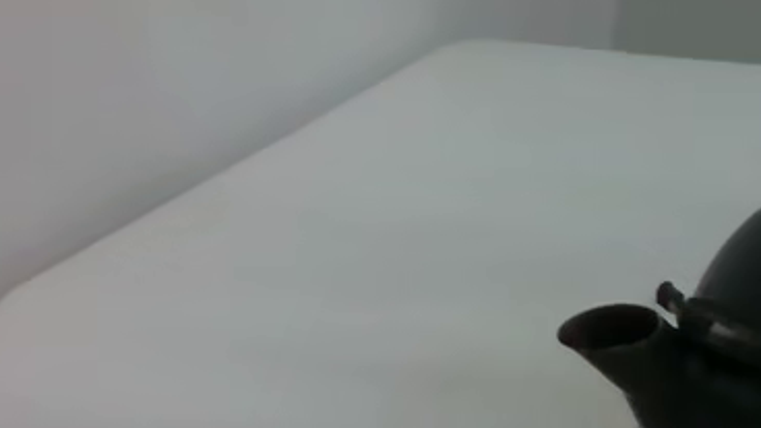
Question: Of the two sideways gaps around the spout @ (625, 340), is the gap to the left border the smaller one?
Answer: No.

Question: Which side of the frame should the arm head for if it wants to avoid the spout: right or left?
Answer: Left.

